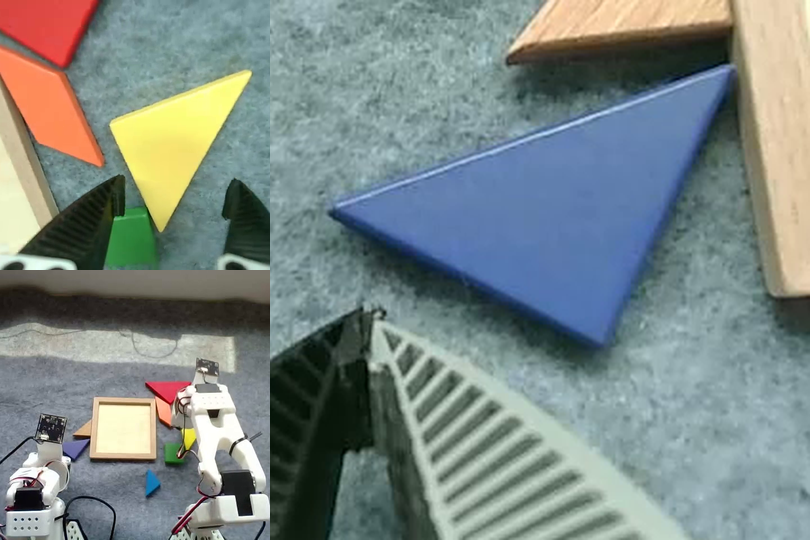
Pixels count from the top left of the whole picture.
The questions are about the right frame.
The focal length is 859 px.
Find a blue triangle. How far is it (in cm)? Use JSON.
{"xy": [561, 212], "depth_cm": 13.0}
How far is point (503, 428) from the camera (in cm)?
10.0
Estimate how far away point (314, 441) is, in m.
0.104
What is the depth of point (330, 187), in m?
0.143
